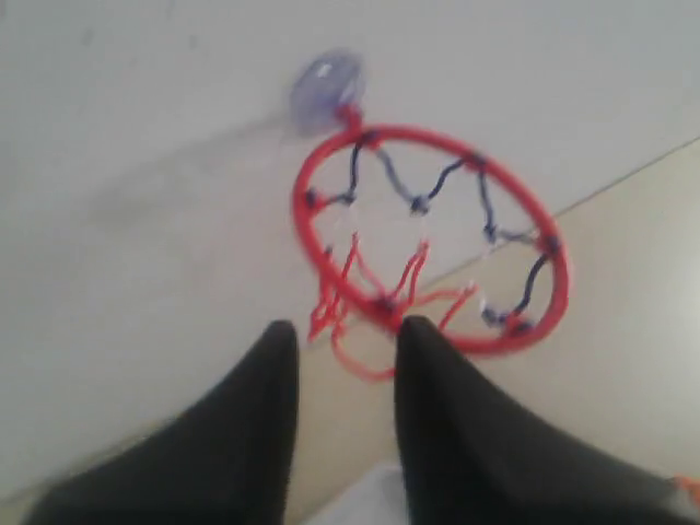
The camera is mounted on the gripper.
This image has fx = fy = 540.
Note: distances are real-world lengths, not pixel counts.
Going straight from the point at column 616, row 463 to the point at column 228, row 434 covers 47 millimeters.
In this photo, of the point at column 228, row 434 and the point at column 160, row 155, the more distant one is the point at column 160, row 155.
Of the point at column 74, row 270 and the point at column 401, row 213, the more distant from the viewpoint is the point at column 401, row 213.
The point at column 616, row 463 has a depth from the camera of 63 millimeters.
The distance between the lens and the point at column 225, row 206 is 229 millimeters.
